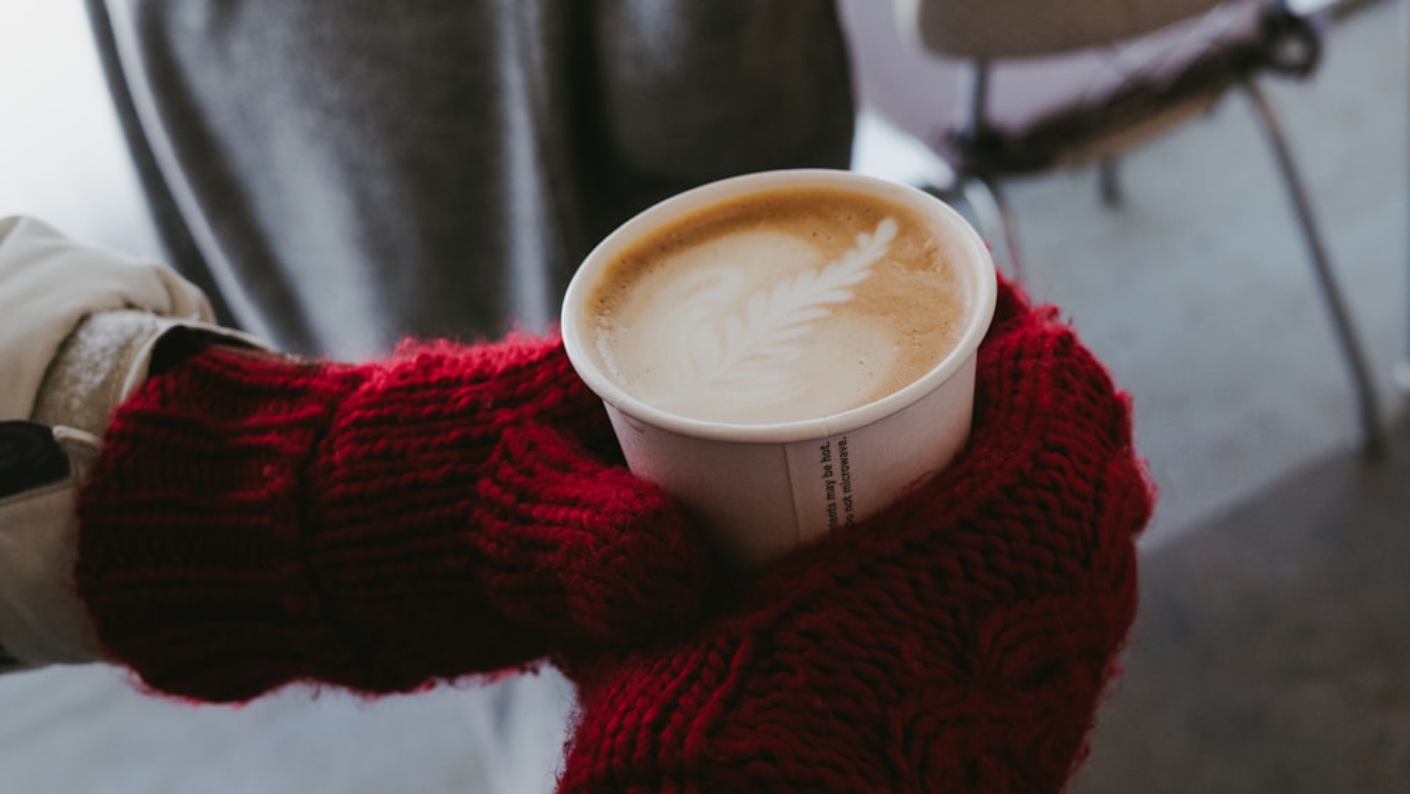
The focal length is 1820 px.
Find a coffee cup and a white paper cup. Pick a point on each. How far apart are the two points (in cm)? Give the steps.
Coffee cup: at (786, 347), depth: about 38.7 cm
White paper cup: at (804, 453), depth: about 36.2 cm
Difference across the image: about 2.2 cm
Depth difference = 38.7 - 36.2 = 2.5 cm
Straight-line distance = sqrt(difference across the image^2 + depth difference^2) = sqrt(2.2^2 + 2.5^2) = 3.3 cm
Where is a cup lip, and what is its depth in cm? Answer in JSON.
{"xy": [797, 426], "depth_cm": 35.5}
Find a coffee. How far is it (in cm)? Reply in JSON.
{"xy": [780, 305], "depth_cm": 39.8}
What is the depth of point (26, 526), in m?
0.419
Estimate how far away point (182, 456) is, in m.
0.420
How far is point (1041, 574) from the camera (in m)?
0.380
